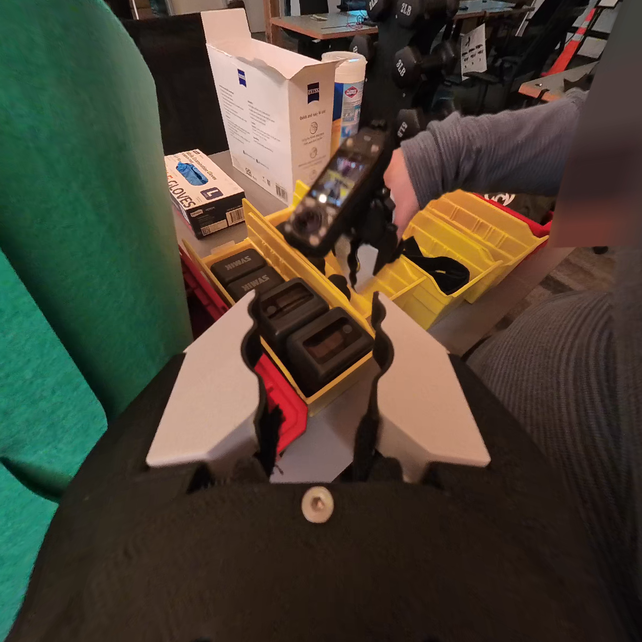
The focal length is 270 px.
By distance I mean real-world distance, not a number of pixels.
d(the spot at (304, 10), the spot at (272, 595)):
4097 millimeters.
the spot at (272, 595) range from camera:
40 millimeters.
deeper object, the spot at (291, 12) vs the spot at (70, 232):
The spot at (291, 12).
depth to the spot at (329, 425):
325 millimeters.
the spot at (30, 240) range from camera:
74 millimeters.
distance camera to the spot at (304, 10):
2678 millimeters.
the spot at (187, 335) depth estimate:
156 millimeters.
